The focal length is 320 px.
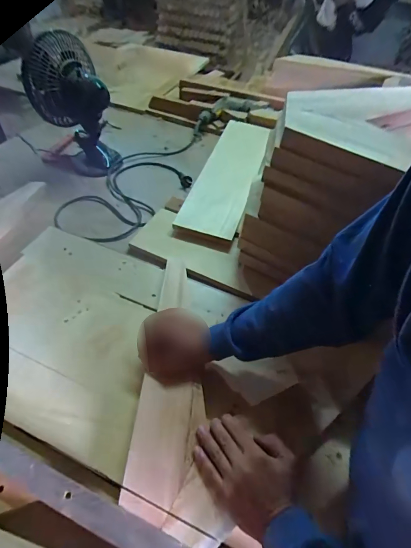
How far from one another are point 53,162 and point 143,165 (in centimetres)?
25.4

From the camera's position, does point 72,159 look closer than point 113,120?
Yes

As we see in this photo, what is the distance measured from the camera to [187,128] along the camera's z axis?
3.576 ft

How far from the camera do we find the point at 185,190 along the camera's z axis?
2.948 ft

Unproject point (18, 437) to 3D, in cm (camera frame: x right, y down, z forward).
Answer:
(-28.2, 24.7, 47.9)

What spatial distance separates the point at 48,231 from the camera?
28.84 inches

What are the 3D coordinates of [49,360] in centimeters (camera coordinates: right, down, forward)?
(-27.4, 15.2, 55.7)

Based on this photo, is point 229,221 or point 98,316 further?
point 229,221

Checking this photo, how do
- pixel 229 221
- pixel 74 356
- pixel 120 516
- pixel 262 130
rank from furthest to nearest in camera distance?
pixel 262 130 → pixel 229 221 → pixel 74 356 → pixel 120 516

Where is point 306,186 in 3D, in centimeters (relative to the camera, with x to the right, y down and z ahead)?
(17.6, -15.2, 55.3)

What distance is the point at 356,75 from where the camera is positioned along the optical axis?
1.131m

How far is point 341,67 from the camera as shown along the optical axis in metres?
1.154

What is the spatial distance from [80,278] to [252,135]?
2.315 ft

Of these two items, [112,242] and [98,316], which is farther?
[112,242]

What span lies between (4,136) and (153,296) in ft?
3.961

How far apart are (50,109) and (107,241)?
0.381 m

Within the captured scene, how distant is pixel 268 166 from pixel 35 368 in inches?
20.91

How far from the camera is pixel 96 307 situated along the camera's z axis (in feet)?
2.059

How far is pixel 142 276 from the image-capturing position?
68.8 centimetres

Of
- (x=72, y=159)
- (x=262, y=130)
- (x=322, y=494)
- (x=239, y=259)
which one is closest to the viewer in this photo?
(x=322, y=494)

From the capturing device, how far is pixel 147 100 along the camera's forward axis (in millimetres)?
1189

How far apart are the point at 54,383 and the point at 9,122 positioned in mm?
1234

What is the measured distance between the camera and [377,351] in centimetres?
53.0
